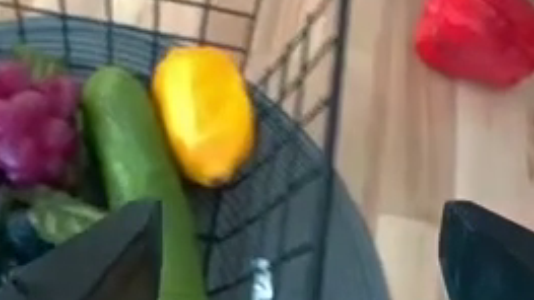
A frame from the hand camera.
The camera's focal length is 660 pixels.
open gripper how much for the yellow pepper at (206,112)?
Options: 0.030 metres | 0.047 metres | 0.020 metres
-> 0.047 metres
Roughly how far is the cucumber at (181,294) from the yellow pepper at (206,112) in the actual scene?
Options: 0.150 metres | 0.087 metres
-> 0.087 metres
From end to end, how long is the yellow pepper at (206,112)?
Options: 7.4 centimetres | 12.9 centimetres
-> 7.4 centimetres
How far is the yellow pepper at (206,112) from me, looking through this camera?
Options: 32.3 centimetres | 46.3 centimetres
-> 32.3 centimetres
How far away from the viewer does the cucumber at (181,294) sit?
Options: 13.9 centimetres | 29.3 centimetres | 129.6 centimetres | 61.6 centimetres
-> 29.3 centimetres
